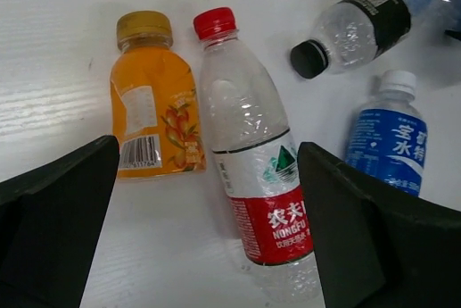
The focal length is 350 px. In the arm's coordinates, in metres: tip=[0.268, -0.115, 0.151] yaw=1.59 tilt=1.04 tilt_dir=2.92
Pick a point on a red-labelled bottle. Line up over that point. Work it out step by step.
Red-labelled bottle: at (250, 148)
Where the gripper would land: (168, 146)
Error right in the image ≈ 0.061 m
Error up in the image ≈ -0.002 m
Image right, in the arm's axes = (cos(yaw), sin(yaw)) = (cos(1.59), sin(1.59)) = (-0.019, 1.000)
Image up, in the arm's axes = (-sin(yaw), cos(yaw)) = (-1.000, -0.019)
Move = error right × image right + error up × image up = 0.061 × (-0.019, 1.000) + (-0.002) × (-1.000, -0.019) = (0.001, 0.061) m
Target = tip + move = (0.268, -0.115) + (0.001, 0.061) = (0.269, -0.054) m
Distance to move = √(0.001² + 0.061²) = 0.061 m
Lined up to begin with (within 0.02 m)? 0.061 ≥ 0.02, so no
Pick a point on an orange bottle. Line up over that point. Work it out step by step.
Orange bottle: at (153, 113)
Where the gripper would land: (168, 146)
Error right in the image ≈ -0.009 m
Error up in the image ≈ 0.019 m
Image right, in the arm's axes = (cos(yaw), sin(yaw)) = (cos(1.59), sin(1.59)) = (-0.019, 1.000)
Image up, in the arm's axes = (-sin(yaw), cos(yaw)) = (-1.000, -0.019)
Move = error right × image right + error up × image up = -0.009 × (-0.019, 1.000) + 0.019 × (-1.000, -0.019) = (-0.019, -0.009) m
Target = tip + move = (0.268, -0.115) + (-0.019, -0.009) = (0.249, -0.124) m
Distance to move = √((-0.019)² + (-0.009)²) = 0.021 m
Lined up to begin with (within 0.02 m)? 0.021 ≥ 0.02, so no
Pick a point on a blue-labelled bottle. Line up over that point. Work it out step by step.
Blue-labelled bottle: at (385, 146)
Where the gripper would land: (168, 146)
Error right in the image ≈ 0.192 m
Error up in the image ≈ -0.001 m
Image right, in the arm's axes = (cos(yaw), sin(yaw)) = (cos(1.59), sin(1.59)) = (-0.019, 1.000)
Image up, in the arm's axes = (-sin(yaw), cos(yaw)) = (-1.000, -0.019)
Move = error right × image right + error up × image up = 0.192 × (-0.019, 1.000) + (-0.001) × (-1.000, -0.019) = (-0.003, 0.192) m
Target = tip + move = (0.268, -0.115) + (-0.003, 0.192) = (0.265, 0.077) m
Distance to move = √((-0.003)² + 0.192²) = 0.192 m
Lined up to begin with (within 0.02 m)? 0.192 ≥ 0.02, so no
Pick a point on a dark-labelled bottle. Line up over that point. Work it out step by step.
Dark-labelled bottle: at (361, 25)
Where the gripper would land: (168, 146)
Error right in the image ≈ 0.163 m
Error up in the image ≈ 0.100 m
Image right, in the arm's axes = (cos(yaw), sin(yaw)) = (cos(1.59), sin(1.59)) = (-0.019, 1.000)
Image up, in the arm's axes = (-sin(yaw), cos(yaw)) = (-1.000, -0.019)
Move = error right × image right + error up × image up = 0.163 × (-0.019, 1.000) + 0.100 × (-1.000, -0.019) = (-0.103, 0.161) m
Target = tip + move = (0.268, -0.115) + (-0.103, 0.161) = (0.165, 0.046) m
Distance to move = √((-0.103)² + 0.161²) = 0.191 m
Lined up to begin with (within 0.02 m)? 0.191 ≥ 0.02, so no
